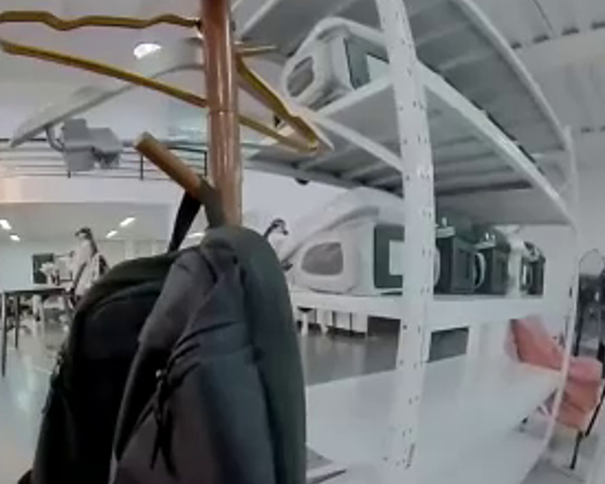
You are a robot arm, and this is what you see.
* **dist the surface at (216, 232) to the surface at (317, 269):** 62 cm.
* **nearest to cam (the surface at (216, 232)|the surface at (414, 359)):** The surface at (216, 232).
* **camera range gap the surface at (392, 183) over the surface at (333, 78):** 76 cm.
* **the surface at (447, 254) z-depth:** 102 cm.
* **distance camera to the surface at (262, 357):** 17 cm.
* **depth at the surface at (317, 269):** 83 cm.
* **straight-line distance the surface at (392, 183) to the surface at (333, 78):** 82 cm.
